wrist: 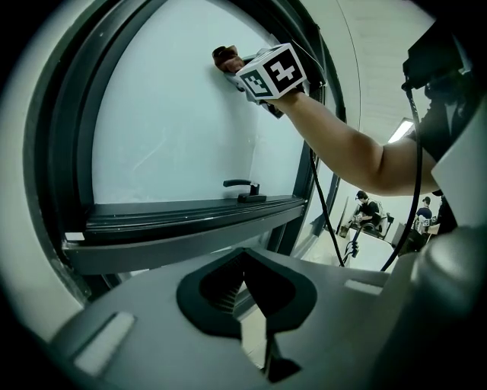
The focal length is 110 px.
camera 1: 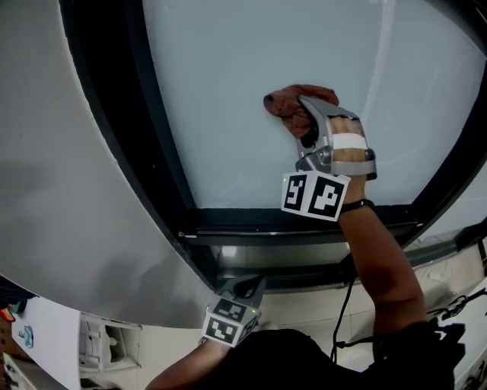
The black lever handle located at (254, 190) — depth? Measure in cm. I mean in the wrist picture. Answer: 35.2
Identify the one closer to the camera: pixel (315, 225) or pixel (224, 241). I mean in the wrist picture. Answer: pixel (224, 241)
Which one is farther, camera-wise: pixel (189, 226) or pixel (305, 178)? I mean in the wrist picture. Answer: pixel (305, 178)
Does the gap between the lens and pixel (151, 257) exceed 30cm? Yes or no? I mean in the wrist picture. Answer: no
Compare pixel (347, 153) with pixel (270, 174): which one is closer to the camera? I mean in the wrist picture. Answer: pixel (347, 153)
